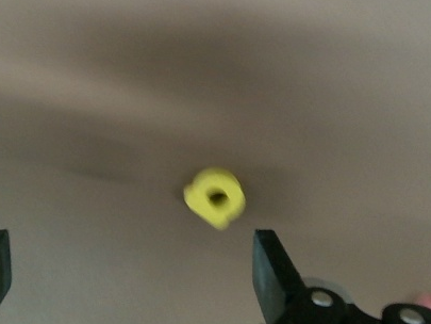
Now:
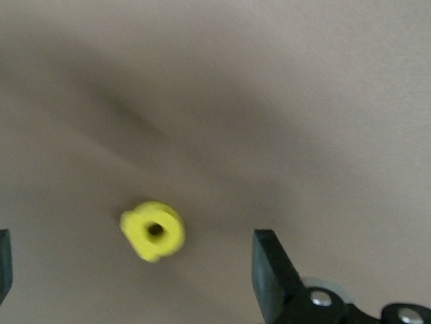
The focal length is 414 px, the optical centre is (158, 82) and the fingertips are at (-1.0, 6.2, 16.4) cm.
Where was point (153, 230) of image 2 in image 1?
[215, 196]
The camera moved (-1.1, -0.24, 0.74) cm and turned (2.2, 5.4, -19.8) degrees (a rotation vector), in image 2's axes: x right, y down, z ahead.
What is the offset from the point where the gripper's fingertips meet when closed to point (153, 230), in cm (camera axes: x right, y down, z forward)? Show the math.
Match in image 1: (215, 196)
Lens distortion: small
Without the rotation = (215, 196) rotated by (-2.2, -5.4, 19.8) degrees = (132, 219)
Parallax in x = 132 - 153 = -21 px
Pixels from centre = 132 - 158 = -26 px
Depth = (focal length * move right - pixels from centre * move ahead) / parallax = (414 * (-1.1) - (-26) * 0.74) / (-21) = (-455.4 - (-19.24)) / (-21) = -436.16 / (-21) = 20.8 cm
Right of the camera = (x - centre x) * depth / focal length = (153 - 158) * 20.8 / 414 = -0.3 cm
Down from the camera = (y - centre y) * depth / focal length = (230 - 82) * 20.8 / 414 = 7.4 cm
Offset = (right, down, depth) - fingertips = (-0.3, 7.4, 20.8) - (-1.0, 6.2, 16.4) = (0.7, 1.2, 4.4) cm
Between the fingers? no
